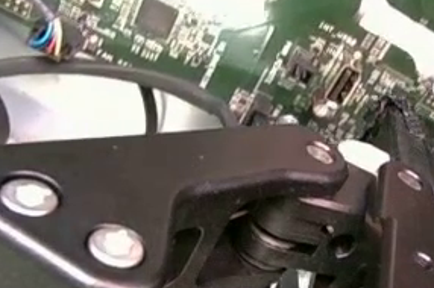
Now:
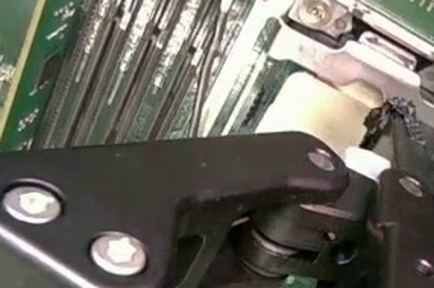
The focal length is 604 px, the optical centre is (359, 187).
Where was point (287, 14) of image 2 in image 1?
out of view
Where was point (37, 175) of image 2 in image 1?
on the gripper
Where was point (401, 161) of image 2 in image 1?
moved
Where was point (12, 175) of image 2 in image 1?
on the gripper
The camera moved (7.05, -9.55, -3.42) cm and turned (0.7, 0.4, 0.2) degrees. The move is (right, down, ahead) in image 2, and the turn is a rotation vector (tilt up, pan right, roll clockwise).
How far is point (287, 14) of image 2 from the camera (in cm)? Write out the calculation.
Match in image 1: out of view, so can't triangulate
Depth by eye ≈ 16.3 cm
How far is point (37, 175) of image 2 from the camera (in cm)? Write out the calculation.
Match in image 1: it moves with the camera, so can't triangulate
Depth by eye ≈ 7.6 cm
